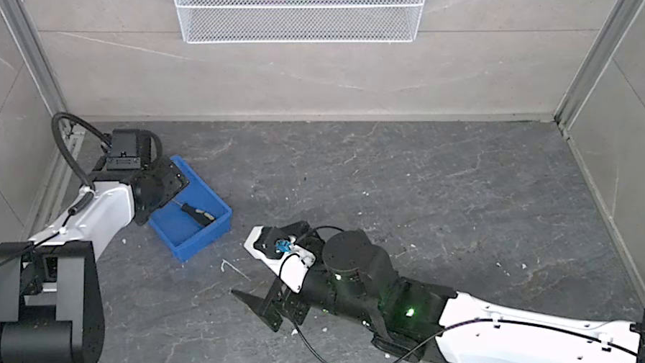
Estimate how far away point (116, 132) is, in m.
0.775
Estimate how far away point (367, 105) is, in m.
1.252
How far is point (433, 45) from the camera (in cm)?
111.2
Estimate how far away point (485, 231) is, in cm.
104.3
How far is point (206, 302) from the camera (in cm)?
94.7
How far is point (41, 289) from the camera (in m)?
0.543
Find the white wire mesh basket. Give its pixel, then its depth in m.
(211, 3), 1.026 m
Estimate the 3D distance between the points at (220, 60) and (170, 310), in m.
0.538
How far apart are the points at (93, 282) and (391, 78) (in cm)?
84.5
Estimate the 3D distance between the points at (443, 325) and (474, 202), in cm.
58.7
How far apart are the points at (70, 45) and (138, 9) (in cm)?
18.4
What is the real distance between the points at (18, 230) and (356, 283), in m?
0.823
